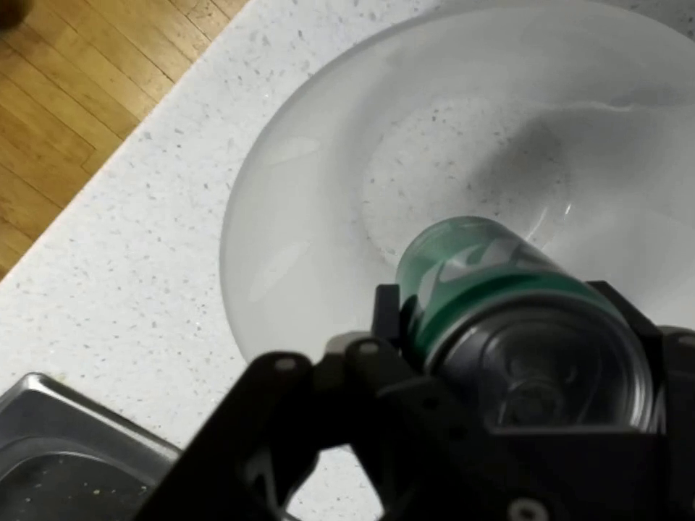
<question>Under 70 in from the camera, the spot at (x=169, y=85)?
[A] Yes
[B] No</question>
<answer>A</answer>
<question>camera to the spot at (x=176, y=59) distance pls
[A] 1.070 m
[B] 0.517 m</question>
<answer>A</answer>
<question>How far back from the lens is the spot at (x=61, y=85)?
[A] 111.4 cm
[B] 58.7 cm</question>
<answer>A</answer>
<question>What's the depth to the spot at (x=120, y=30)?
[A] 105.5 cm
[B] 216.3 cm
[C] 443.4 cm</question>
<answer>A</answer>
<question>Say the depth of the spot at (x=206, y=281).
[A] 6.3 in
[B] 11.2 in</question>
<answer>B</answer>
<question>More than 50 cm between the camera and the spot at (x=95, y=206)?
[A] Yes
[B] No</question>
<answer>B</answer>
